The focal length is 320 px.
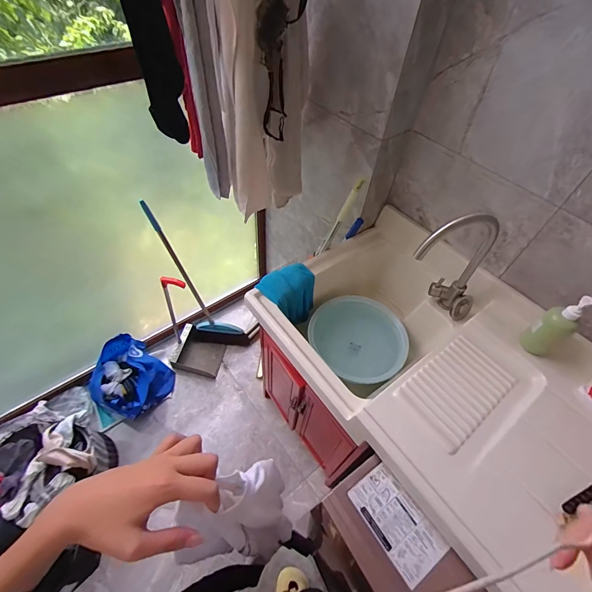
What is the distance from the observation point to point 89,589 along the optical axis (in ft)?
3.843

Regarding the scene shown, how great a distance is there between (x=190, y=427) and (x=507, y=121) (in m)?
1.645

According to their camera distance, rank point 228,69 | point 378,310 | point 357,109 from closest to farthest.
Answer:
point 228,69 < point 357,109 < point 378,310

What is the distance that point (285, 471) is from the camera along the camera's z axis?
1.486 m

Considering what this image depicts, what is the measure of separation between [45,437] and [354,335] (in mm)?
1172

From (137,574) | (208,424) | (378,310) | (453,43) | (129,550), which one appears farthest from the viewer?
(208,424)

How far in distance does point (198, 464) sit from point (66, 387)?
63.60 inches

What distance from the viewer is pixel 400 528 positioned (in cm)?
66.3

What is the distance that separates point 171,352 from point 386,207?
131.8 cm

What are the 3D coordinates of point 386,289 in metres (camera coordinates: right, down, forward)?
(0.354, -0.025, 1.270)

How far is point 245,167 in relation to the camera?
2.827ft

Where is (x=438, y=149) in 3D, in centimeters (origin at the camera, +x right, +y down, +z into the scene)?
(40.2, -41.4, 91.7)

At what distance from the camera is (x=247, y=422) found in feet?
5.241

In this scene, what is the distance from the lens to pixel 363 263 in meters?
1.240

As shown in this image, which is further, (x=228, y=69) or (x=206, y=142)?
(x=206, y=142)

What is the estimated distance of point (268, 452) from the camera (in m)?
1.529

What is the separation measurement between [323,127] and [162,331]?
1305 mm

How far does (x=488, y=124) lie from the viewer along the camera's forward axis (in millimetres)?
791

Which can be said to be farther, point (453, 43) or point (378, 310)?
point (378, 310)

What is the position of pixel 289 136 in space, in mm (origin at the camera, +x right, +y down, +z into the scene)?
(-21, -458, 917)

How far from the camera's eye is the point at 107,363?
1549mm

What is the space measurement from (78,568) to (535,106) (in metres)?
1.071

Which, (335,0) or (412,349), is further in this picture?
(412,349)
